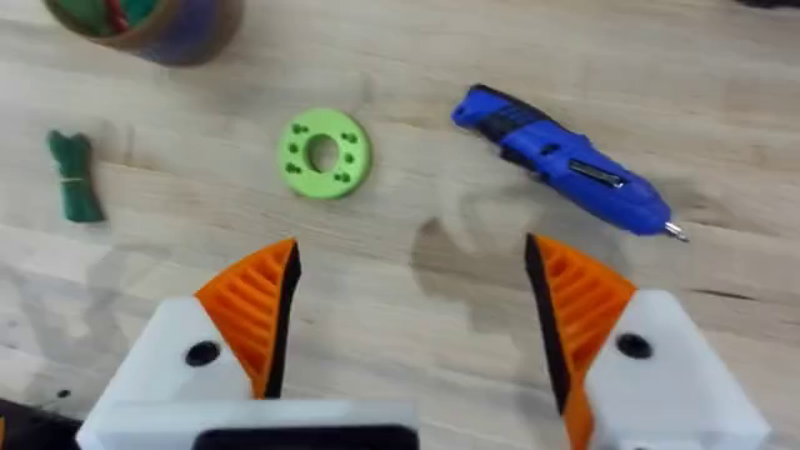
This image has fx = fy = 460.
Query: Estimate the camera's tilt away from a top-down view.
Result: About 9 deg.
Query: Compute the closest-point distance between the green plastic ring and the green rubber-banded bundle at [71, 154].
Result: About 0.21 metres.
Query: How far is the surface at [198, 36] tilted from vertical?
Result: About 8 deg.
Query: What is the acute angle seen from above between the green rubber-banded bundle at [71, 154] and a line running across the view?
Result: About 74 deg.
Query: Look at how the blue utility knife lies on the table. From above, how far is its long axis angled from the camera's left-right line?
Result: About 34 deg.
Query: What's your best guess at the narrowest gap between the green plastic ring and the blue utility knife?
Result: About 0.08 metres.
